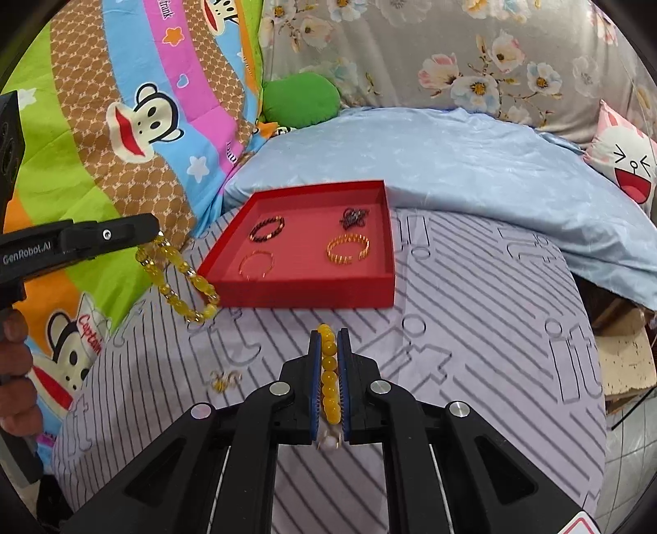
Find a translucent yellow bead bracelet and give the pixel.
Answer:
(181,284)

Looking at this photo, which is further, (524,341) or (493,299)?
(493,299)

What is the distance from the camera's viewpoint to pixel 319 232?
0.398m

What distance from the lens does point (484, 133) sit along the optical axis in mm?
662

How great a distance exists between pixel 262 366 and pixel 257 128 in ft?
2.558

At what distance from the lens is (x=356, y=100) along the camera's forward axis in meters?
0.964

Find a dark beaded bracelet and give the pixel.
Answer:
(267,228)

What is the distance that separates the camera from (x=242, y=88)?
22.71 inches

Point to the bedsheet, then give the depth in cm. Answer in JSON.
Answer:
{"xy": [472, 329], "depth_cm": 23.2}

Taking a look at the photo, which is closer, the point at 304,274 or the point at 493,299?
the point at 493,299

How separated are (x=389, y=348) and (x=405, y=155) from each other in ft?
1.521

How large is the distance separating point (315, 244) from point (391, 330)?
0.182m

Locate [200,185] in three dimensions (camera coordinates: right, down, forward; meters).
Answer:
(-0.280, -0.198, 0.478)

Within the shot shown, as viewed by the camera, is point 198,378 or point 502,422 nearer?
point 502,422

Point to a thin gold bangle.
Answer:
(257, 263)

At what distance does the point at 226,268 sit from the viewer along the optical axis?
1.190 ft

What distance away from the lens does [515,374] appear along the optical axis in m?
0.183

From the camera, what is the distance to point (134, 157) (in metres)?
0.353

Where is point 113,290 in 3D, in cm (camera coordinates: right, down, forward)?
(-37.1, 2.4, 32.0)

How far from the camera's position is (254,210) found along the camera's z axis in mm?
448

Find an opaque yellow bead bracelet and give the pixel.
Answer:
(329,370)

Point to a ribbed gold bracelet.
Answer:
(348, 249)

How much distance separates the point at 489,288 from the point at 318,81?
3.595 ft
